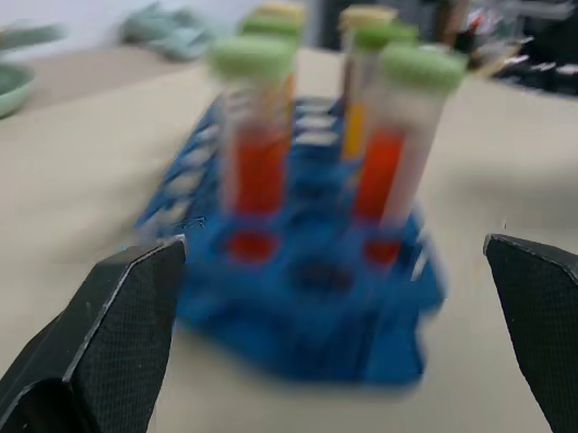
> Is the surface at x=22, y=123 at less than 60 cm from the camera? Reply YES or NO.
YES
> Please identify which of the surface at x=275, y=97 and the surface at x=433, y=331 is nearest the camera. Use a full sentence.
Out of the surface at x=275, y=97 and the surface at x=433, y=331, closest to the camera is the surface at x=275, y=97.
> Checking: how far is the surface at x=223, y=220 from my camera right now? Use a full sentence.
Measured from the camera, the surface at x=223, y=220 is 20.0 cm away.
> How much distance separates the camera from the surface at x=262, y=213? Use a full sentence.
The image puts the surface at x=262, y=213 at a depth of 20.2 cm.
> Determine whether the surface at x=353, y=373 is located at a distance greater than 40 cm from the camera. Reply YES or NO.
NO
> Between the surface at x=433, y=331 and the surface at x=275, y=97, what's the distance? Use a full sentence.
The Euclidean distance from the surface at x=433, y=331 to the surface at x=275, y=97 measures 13.1 cm.
